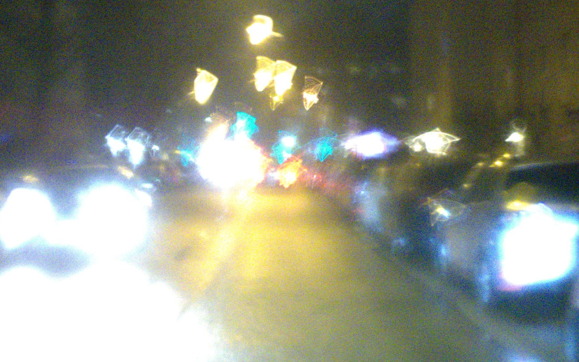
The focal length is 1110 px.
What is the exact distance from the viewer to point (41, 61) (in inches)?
1621

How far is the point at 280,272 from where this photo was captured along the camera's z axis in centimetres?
1599

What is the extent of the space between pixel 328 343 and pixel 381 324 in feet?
4.31

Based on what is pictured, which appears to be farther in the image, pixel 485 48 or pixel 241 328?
pixel 485 48

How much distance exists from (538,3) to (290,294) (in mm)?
41873

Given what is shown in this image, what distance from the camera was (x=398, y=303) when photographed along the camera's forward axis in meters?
12.4

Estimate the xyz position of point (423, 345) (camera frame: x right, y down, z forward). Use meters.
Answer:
(1.15, 1.41, 9.62)

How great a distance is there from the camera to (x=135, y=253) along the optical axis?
17.6 m

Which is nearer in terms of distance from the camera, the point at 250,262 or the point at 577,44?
the point at 250,262

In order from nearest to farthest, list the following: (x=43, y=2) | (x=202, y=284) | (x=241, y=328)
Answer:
(x=241, y=328), (x=202, y=284), (x=43, y=2)

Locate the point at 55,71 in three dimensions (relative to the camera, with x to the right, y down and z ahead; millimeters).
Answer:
(-10553, -4911, 50233)

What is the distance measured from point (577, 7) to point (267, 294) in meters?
32.8

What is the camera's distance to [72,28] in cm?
5018

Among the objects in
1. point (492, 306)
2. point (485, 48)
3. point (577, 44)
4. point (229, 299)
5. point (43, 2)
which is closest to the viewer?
point (492, 306)

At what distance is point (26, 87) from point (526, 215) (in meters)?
33.4

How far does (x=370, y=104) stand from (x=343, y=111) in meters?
1.61

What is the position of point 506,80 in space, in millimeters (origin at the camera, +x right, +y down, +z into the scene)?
(12452, -5712, 64002)

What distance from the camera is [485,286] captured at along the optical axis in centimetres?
1091

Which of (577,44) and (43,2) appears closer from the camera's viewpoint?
(577,44)

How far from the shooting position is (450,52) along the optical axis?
71.6m

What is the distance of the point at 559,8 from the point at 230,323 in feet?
126

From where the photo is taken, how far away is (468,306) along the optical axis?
10939 mm

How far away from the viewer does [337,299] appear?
1286cm
